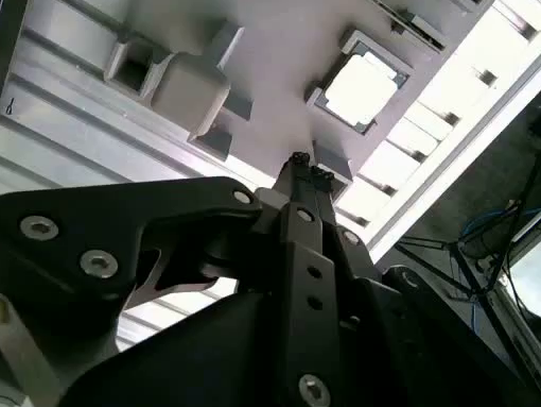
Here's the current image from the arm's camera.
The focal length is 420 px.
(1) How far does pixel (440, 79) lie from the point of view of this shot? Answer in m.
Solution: ~0.330 m
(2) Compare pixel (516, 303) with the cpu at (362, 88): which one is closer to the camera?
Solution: The cpu at (362, 88)
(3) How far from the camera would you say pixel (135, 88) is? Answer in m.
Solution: ~0.297 m
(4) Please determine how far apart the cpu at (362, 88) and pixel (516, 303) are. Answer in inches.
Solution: ~43.4 in
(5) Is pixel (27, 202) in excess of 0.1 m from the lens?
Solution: No
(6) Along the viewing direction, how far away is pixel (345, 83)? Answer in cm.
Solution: ~31.2 cm
